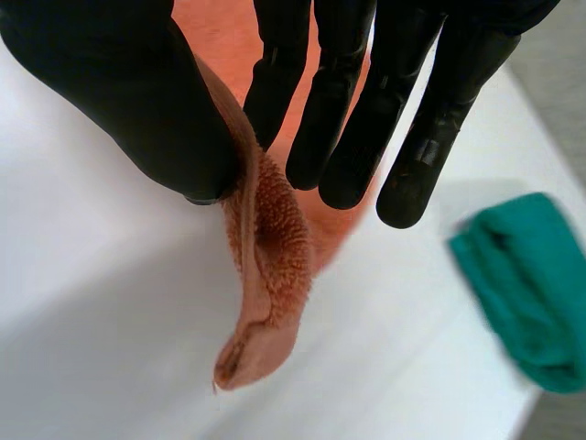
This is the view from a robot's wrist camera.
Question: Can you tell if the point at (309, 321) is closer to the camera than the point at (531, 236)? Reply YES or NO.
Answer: YES

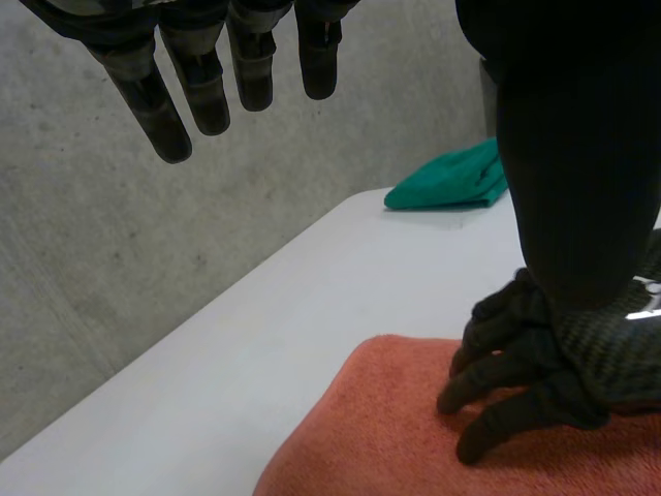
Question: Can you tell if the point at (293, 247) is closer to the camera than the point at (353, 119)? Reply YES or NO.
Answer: YES

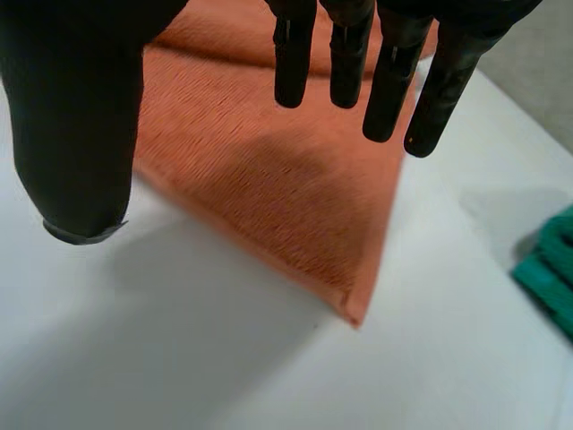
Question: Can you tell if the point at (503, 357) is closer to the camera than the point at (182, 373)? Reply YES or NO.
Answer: NO

